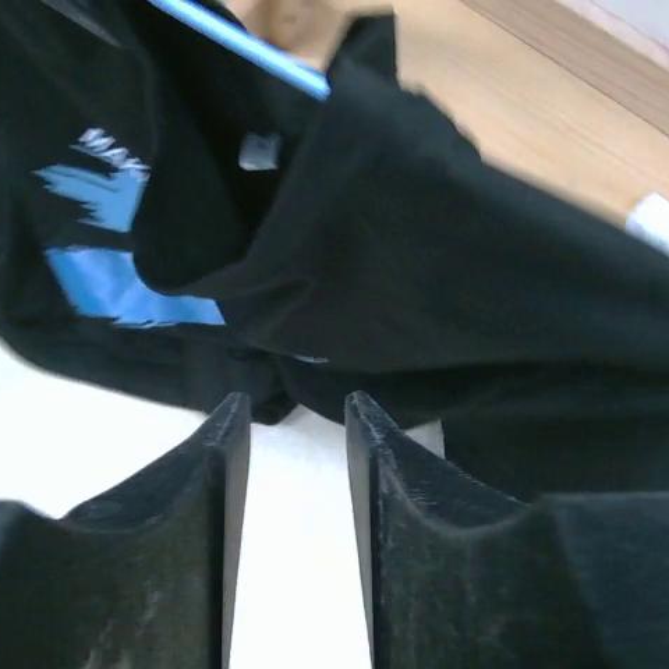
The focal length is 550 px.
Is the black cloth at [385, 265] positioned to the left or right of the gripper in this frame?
Pretty sure it's right.
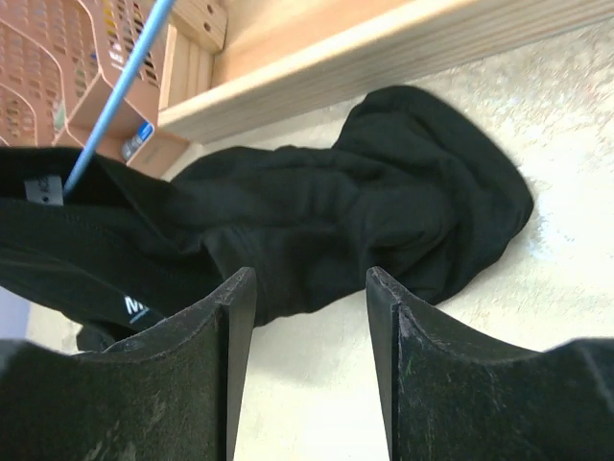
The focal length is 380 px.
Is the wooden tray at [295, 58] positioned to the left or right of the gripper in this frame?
Pretty sure it's left.
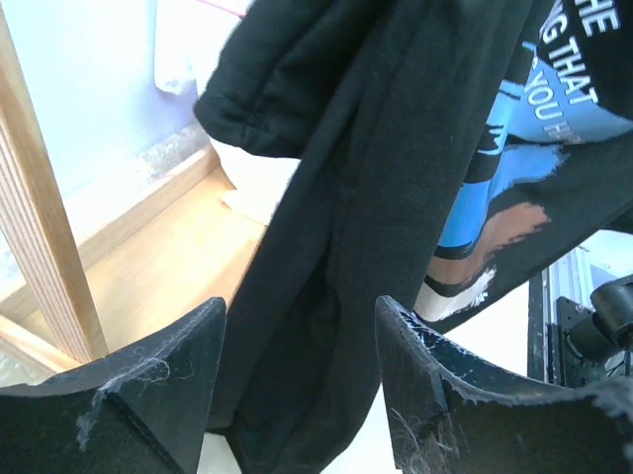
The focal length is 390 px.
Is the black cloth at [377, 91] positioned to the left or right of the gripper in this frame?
Pretty sure it's right.
